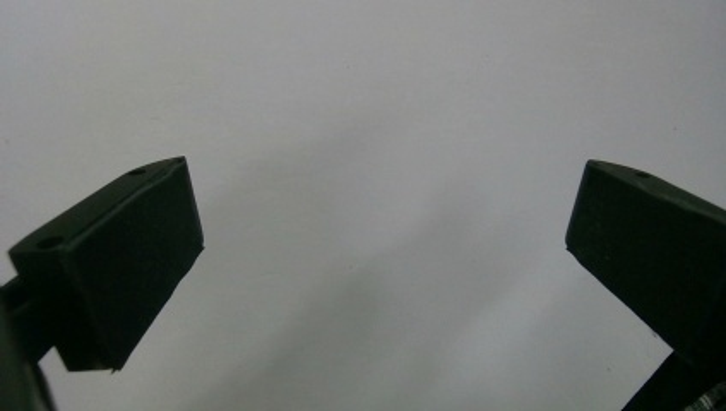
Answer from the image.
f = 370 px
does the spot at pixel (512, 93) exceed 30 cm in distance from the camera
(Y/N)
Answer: N
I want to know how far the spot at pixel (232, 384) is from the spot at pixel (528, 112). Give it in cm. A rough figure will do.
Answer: My estimate is 19 cm.
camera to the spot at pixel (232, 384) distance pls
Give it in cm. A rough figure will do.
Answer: Around 14 cm.
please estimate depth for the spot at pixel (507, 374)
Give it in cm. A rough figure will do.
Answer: Approximately 14 cm.
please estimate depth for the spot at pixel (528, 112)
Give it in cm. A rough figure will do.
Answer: It's 19 cm away.
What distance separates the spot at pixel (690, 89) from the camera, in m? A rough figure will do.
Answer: The depth is 0.20 m.
